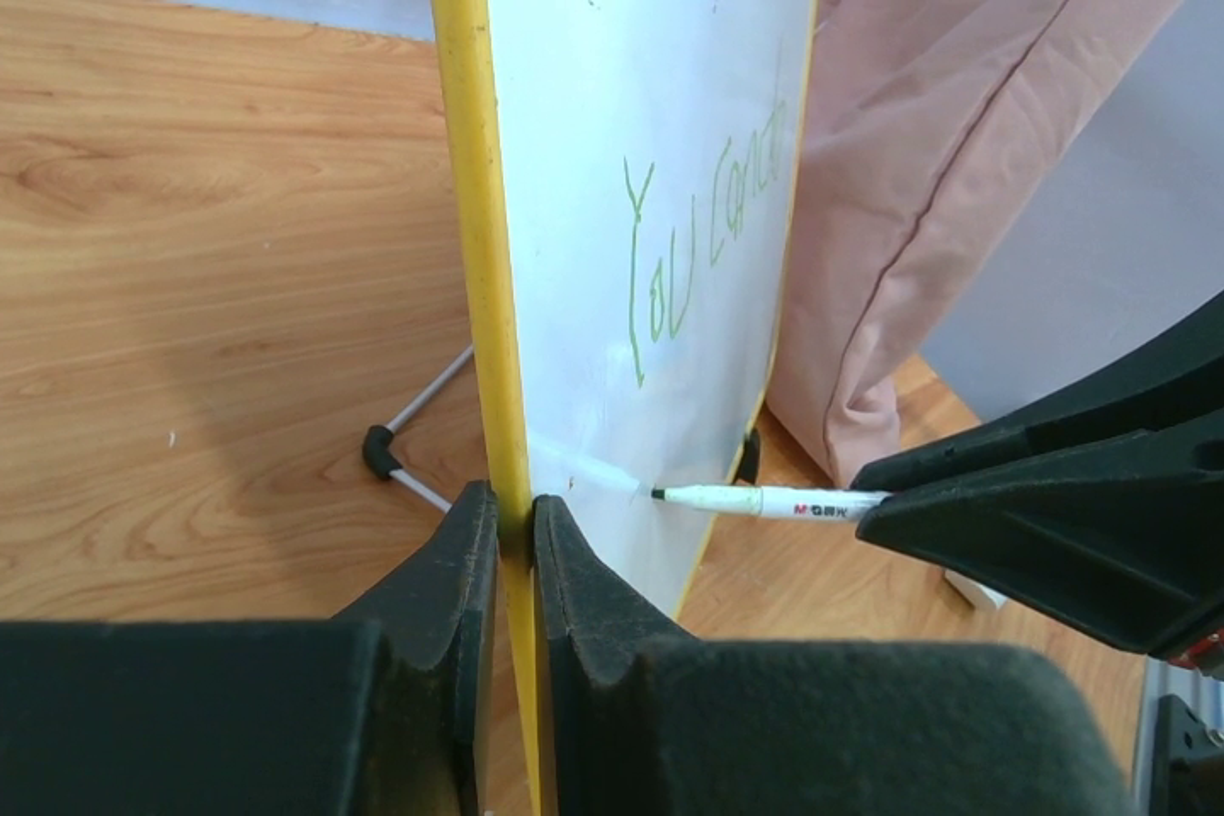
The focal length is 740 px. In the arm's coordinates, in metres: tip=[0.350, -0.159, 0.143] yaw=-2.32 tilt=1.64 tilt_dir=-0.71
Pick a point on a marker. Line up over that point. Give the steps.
Marker: at (774, 502)
Going straight down, the gripper lands at: (516, 506)
Error right in the image: about 0.093 m
Error up in the image: about 0.045 m
Image right, in the arm's axes = (cos(yaw), sin(yaw)) = (cos(-2.32), sin(-2.32)) = (-0.681, -0.732)
Image up, in the arm's axes = (-sin(yaw), cos(yaw)) = (0.732, -0.681)
Move = error right * image right + error up * image up = 0.093 * (-0.681, -0.732) + 0.045 * (0.732, -0.681) = (-0.030, -0.099) m
Target = tip + move = (0.350, -0.159) + (-0.030, -0.099) = (0.320, -0.258) m
Distance to move = sqrt((-0.030)^2 + (-0.099)^2) = 0.103 m
Lined up already (within 0.02 m)? 0.103 >= 0.02, so no
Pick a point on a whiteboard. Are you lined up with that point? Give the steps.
Whiteboard: at (648, 85)
Going straight down, the gripper lands at: (516, 506)
Error right in the image: about 0.000 m
Error up in the image: about 0.074 m
Image right, in the arm's axes = (cos(yaw), sin(yaw)) = (cos(-2.32), sin(-2.32)) = (-0.681, -0.732)
Image up, in the arm's axes = (-sin(yaw), cos(yaw)) = (0.732, -0.681)
Move = error right * image right + error up * image up = 0.000 * (-0.681, -0.732) + 0.074 * (0.732, -0.681) = (0.054, -0.050) m
Target = tip + move = (0.350, -0.159) + (0.054, -0.050) = (0.404, -0.209) m
Distance to move = sqrt(0.054^2 + (-0.050)^2) = 0.074 m
Lined up (within 0.02 m)? 0.074 >= 0.02, so no
